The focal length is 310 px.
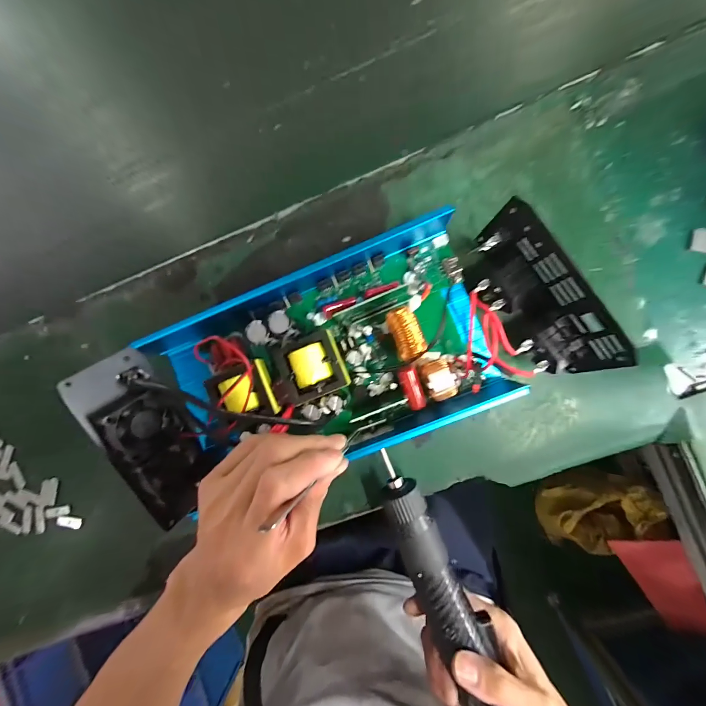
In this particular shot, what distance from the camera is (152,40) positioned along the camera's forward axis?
75.8cm

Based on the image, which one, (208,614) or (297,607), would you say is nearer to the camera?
(208,614)

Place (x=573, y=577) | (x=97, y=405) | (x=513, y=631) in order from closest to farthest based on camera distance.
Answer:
(x=97, y=405) < (x=513, y=631) < (x=573, y=577)

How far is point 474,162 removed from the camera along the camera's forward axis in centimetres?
26.6

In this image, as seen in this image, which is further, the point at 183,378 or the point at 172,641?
the point at 183,378

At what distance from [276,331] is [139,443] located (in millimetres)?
124

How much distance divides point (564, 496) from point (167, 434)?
102.1 centimetres

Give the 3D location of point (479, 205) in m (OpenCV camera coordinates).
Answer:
(0.110, -0.128, 0.265)

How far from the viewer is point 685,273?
251 millimetres

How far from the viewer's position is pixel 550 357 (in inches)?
8.99

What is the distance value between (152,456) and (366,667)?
0.307 metres

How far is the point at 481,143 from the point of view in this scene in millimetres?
266

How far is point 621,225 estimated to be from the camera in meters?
0.256

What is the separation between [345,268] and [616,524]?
1065mm

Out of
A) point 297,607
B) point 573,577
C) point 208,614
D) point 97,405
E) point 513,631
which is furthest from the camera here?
point 573,577

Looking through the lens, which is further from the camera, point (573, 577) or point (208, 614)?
point (573, 577)

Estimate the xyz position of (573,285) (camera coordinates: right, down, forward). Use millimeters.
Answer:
(156, -48, 216)

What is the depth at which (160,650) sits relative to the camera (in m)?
0.213

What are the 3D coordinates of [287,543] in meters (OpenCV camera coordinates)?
(-0.041, 0.119, 0.191)

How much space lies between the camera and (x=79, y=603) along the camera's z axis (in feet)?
1.067

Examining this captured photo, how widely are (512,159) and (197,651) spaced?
435 mm

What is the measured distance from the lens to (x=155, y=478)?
22.4cm

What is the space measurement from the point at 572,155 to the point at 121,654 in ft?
1.737
